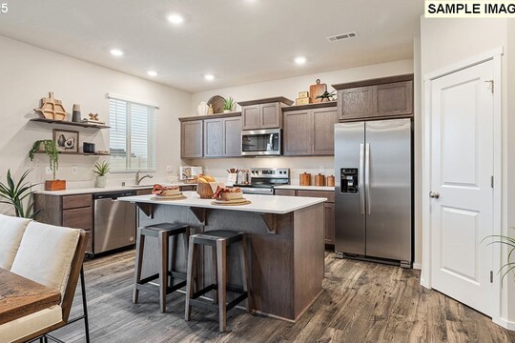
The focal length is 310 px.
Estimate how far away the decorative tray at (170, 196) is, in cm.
281.9
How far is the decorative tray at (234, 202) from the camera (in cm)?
248.6
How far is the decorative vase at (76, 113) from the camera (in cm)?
429.7
